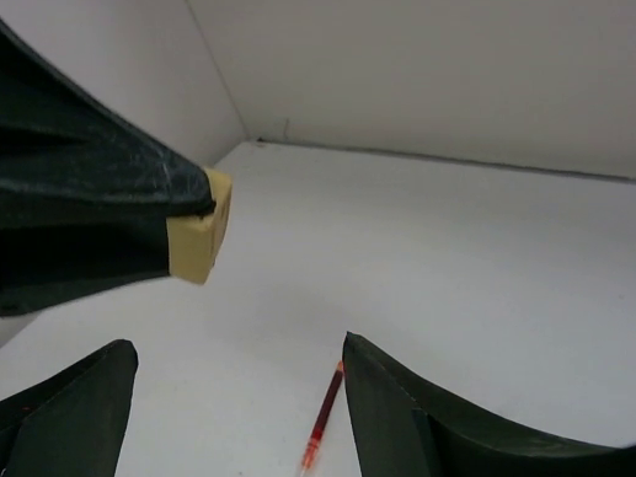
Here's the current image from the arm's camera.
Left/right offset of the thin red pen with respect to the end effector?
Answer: 4.9 cm to the right
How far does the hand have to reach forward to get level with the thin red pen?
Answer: about 6.5 cm
